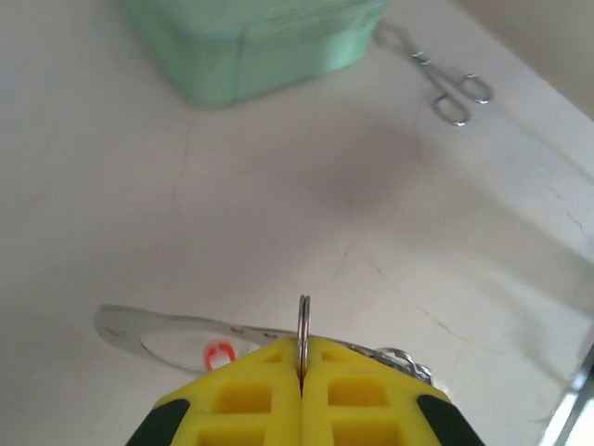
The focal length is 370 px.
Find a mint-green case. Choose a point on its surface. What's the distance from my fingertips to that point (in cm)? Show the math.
Where the fingertips would meet: pixel (303, 358), depth ≈ 9.4 cm
Mint-green case: pixel (227, 51), depth ≈ 31.8 cm
Ahead = object depth - fingertip depth = 31.8 - 9.4 = 22.4 cm
Right of the fingertips ≈ -6.3 cm
Down from the fingertips ≈ -18.4 cm
Total distance = √(ahead² + right² + down²) = √(22.4² + (-6.3)² + (-18.4)²) = 29.7 cm
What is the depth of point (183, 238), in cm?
31.0
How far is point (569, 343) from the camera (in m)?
0.351
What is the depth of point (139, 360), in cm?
26.2
